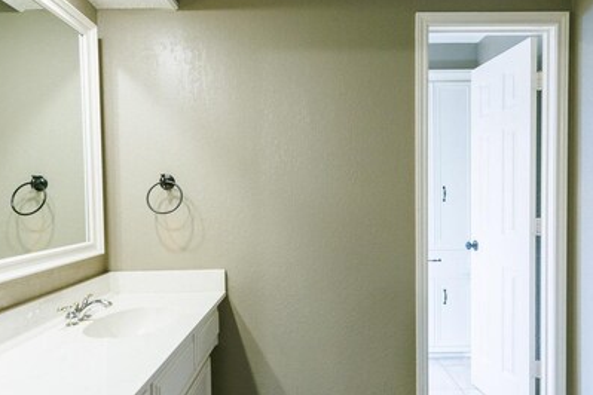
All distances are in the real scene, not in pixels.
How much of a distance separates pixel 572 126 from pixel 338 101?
116 cm

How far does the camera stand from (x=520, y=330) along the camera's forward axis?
2.36 metres

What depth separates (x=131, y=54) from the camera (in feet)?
6.69

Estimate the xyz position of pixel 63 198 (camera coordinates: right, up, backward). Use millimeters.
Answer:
(-1008, -5, -1749)

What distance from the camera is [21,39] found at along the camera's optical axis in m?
1.53

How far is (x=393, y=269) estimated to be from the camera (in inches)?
82.5

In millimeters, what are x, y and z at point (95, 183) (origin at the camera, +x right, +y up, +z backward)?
(-970, 66, -1967)

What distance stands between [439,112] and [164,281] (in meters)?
2.52

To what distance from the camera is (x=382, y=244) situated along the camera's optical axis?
6.88 ft

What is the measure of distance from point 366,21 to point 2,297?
1935 mm

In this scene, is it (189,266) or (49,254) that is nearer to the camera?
(49,254)

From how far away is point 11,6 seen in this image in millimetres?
1469

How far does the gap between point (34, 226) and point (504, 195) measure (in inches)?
94.9

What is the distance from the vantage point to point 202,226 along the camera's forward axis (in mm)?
2049

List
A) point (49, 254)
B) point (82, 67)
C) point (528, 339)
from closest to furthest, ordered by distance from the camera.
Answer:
point (49, 254), point (82, 67), point (528, 339)

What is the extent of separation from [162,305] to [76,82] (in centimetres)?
109

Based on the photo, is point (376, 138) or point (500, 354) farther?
point (500, 354)

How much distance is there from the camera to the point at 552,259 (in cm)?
216

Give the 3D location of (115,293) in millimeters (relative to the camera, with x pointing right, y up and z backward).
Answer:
(-890, -471, -1980)

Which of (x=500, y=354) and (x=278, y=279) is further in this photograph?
(x=500, y=354)

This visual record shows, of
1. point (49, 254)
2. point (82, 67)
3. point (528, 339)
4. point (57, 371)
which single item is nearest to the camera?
point (57, 371)

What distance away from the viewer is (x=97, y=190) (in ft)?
6.46

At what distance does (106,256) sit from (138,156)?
52 cm
